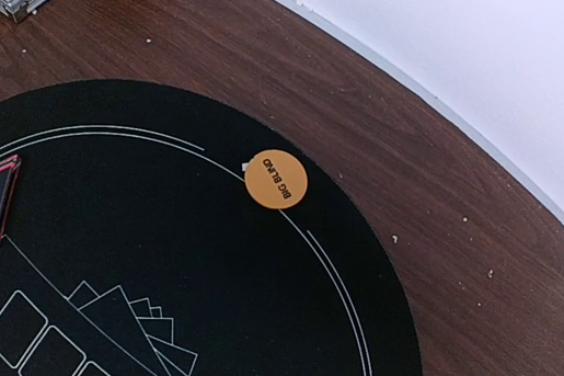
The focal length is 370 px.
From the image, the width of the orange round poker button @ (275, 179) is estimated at 4.8 cm.
